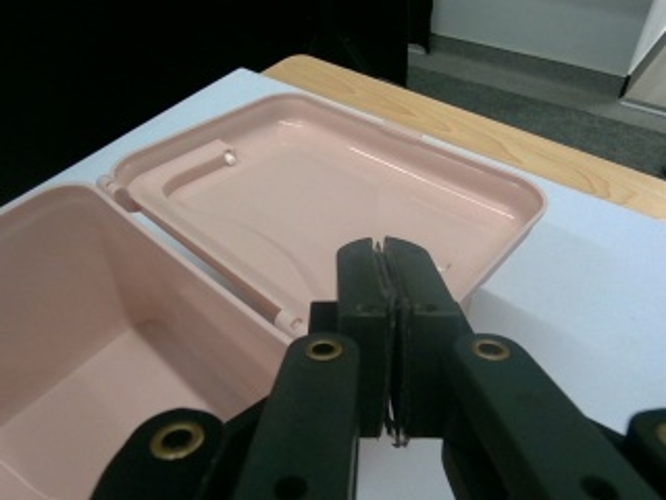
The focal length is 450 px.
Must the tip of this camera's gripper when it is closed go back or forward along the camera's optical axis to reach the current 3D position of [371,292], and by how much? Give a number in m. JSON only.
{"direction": "back", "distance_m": 0.028}

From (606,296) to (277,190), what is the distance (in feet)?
0.754

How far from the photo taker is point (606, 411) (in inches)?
9.97

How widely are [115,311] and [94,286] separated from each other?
29 mm

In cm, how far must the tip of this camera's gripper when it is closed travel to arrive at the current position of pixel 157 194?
20.1

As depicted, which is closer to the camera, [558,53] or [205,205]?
[205,205]

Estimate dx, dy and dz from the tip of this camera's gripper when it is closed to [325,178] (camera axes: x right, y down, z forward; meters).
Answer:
(-0.015, -0.052, 0.176)

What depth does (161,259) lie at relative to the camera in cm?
23.2

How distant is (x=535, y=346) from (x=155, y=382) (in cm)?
25.0

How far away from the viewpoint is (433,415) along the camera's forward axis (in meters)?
0.078

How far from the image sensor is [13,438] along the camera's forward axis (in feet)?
0.952

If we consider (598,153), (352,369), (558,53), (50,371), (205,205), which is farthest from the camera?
(558,53)

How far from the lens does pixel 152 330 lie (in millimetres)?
330

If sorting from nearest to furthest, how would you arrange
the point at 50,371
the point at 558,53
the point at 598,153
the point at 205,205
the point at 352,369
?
the point at 352,369, the point at 205,205, the point at 50,371, the point at 598,153, the point at 558,53

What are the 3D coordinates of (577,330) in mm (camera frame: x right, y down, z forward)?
(158, 52, 288)

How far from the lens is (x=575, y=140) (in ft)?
4.393

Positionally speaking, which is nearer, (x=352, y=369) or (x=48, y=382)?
(x=352, y=369)

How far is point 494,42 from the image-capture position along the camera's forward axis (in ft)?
5.344

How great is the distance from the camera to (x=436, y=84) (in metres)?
1.647

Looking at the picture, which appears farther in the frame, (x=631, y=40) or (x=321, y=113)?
(x=631, y=40)

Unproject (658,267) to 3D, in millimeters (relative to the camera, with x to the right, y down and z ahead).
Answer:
(227, 12, 310)

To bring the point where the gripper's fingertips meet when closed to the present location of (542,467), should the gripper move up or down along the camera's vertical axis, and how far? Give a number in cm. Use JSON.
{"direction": "down", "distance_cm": 1.7}

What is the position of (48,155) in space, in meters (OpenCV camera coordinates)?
(-0.473, -0.158, 0.757)

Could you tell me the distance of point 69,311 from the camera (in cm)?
29.4

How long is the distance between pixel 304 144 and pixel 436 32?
170.6 cm

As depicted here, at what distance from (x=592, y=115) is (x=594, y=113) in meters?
0.012

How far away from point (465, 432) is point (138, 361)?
297 millimetres
